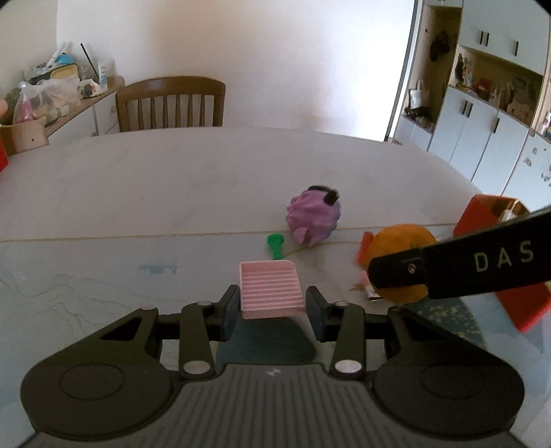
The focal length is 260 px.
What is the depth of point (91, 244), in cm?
21.1
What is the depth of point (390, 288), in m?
0.13
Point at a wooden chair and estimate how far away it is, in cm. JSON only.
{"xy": [171, 86], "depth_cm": 82.5}
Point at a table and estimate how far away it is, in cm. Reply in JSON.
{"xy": [138, 193], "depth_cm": 28.1}
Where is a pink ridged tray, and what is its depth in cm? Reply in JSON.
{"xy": [270, 288], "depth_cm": 16.1}
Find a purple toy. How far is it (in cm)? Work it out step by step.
Location: (315, 215)
Opposite edges: (288, 226), (340, 203)
Size in pixels = sqrt((340 - 288)**2 + (226 - 203)**2) = 57 px
True size ~ 5.2 cm
Distance from the camera = focal length * true size / size in pixels = 260 * 5.2 / 57 = 23.7 cm
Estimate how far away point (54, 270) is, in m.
0.18
